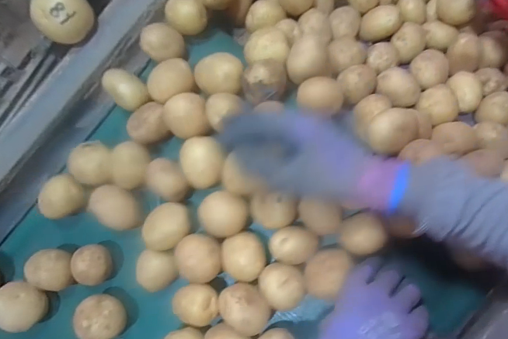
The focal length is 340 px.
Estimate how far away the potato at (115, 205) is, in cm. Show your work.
Edges: (87, 208), (141, 208)
True size ≈ 6.6 cm
Apparent size = 141 - 87 = 54 px
Depth = focal length * true size / apparent size = 340 * 6.6 / 54 = 41.6 cm
